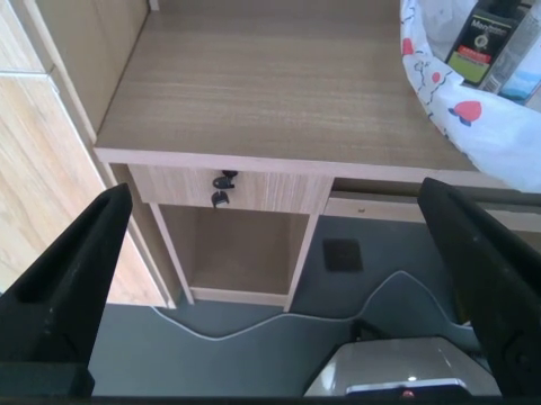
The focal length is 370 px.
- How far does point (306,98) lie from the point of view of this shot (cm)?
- ~53.5 cm
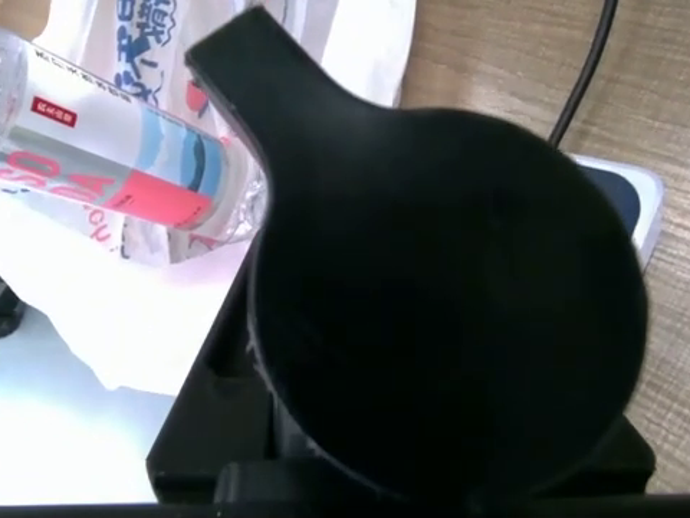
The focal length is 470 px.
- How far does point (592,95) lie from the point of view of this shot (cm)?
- ~21.0 cm
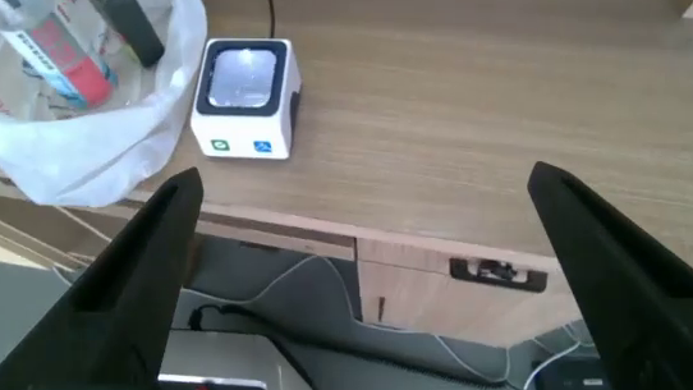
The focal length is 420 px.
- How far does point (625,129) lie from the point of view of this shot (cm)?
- ~45.4 cm
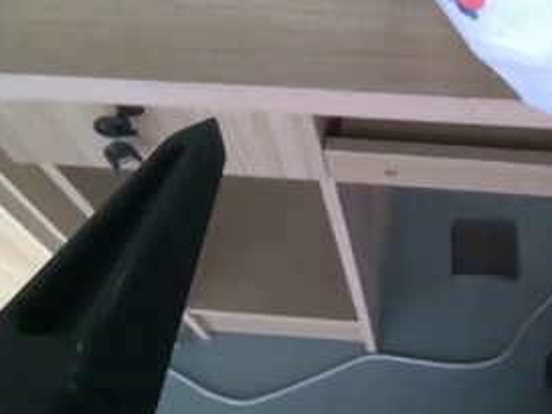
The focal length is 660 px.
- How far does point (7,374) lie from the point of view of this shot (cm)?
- ~8.5 cm
